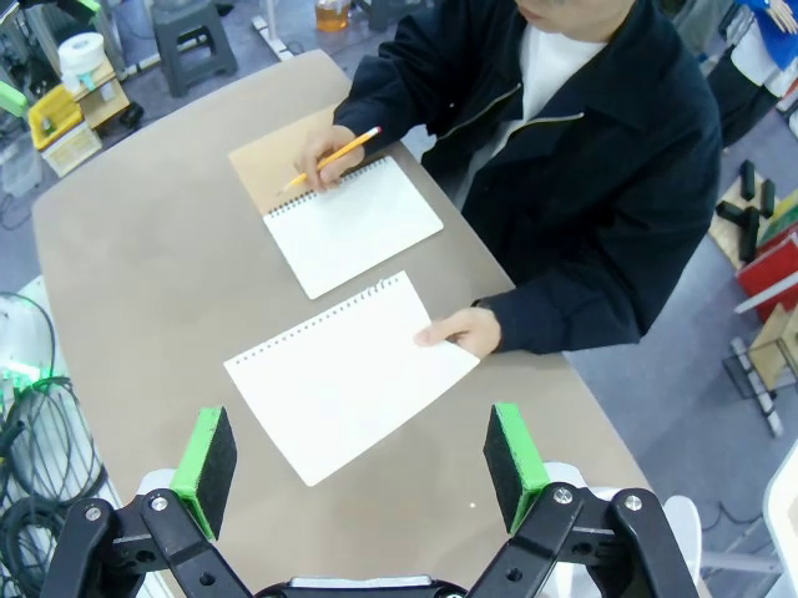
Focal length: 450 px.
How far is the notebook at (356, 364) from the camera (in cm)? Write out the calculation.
Actual size ~ 24.7 cm
Edge pixels: (263, 428), (428, 316)
Size in pixels = sqrt((428 - 263)**2 + (428 - 316)**2) = 199 px
Distance = focal length * actual size / size in pixels = 450 * 24.7 / 199 = 55.9 cm
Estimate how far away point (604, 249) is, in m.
0.53
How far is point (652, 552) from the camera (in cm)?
7.4
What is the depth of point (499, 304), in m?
0.53
